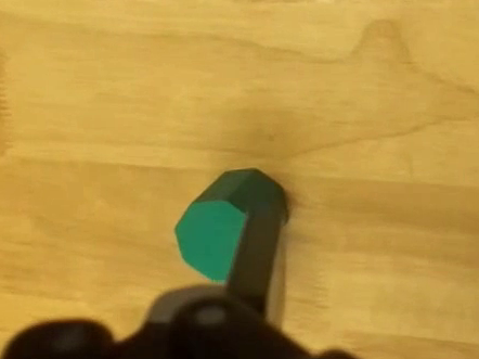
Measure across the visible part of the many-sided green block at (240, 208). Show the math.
Actual span ≈ 5.1 cm
Edge pixels: (187, 263), (270, 179)
Span in the image = √((270 − 187)² + (263 − 179)²) = 118 px
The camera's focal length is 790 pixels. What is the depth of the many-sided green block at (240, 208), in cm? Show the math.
Distance from the camera = focal length × actual span / span in the image = 790 × 5.1 / 118 = 34.1 cm
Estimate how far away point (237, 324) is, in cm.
11.3
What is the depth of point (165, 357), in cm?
11.2
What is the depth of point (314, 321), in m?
0.379
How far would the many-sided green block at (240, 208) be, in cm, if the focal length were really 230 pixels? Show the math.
Distance from the camera = focal length × actual span / span in the image = 230 × 5.1 / 118 = 9.9 cm
